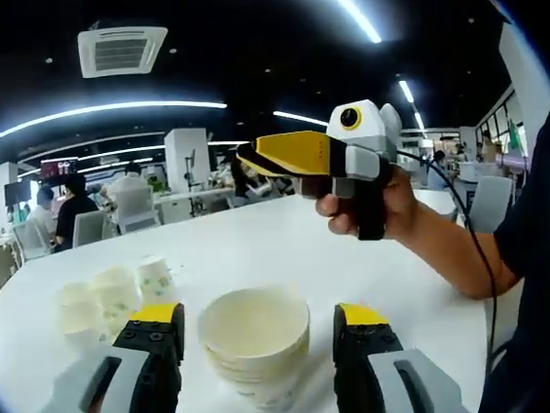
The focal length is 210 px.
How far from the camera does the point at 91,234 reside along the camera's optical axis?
1.205 meters

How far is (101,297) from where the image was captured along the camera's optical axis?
0.171 m

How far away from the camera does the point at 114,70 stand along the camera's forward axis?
60.64 inches

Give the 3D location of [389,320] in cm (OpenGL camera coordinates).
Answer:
(15.7, -15.0, -21.4)

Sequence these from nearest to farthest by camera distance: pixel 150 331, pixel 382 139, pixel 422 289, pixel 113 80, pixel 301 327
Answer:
pixel 150 331
pixel 301 327
pixel 382 139
pixel 422 289
pixel 113 80

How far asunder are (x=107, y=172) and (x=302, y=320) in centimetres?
595.9

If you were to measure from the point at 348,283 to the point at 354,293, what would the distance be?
0.033m

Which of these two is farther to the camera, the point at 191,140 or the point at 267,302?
the point at 191,140

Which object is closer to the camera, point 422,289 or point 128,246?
point 422,289

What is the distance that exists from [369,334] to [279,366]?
5.7 cm

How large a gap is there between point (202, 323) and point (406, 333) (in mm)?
237

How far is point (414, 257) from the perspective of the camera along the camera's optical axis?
0.369 meters

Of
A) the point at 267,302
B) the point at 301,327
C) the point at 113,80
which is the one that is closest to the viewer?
the point at 301,327

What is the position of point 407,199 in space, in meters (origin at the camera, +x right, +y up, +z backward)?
(0.151, 0.009, -0.200)

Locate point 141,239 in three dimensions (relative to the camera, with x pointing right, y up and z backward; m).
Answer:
(-0.547, -0.132, -0.714)

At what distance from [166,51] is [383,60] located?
312.6cm

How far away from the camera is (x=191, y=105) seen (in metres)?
3.733

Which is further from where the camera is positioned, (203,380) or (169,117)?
(169,117)

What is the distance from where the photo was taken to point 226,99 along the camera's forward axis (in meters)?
3.700

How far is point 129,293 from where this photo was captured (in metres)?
0.216

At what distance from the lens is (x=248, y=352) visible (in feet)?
0.303

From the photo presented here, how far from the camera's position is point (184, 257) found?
0.508 m

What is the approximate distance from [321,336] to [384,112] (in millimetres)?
274
